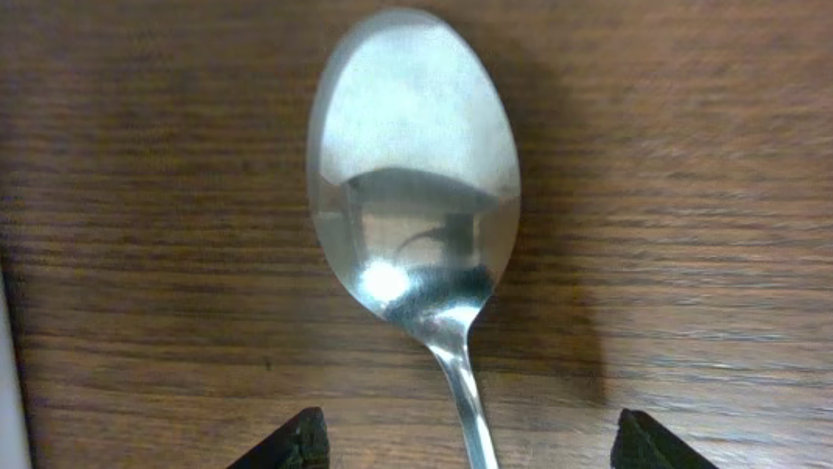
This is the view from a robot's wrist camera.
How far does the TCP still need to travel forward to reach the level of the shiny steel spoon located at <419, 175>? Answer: Approx. 1.9 centimeters
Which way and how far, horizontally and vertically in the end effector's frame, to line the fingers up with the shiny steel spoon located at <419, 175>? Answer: 0.9 centimeters to the left, 4.5 centimeters up
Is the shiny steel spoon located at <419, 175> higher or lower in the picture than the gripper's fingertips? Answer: Higher
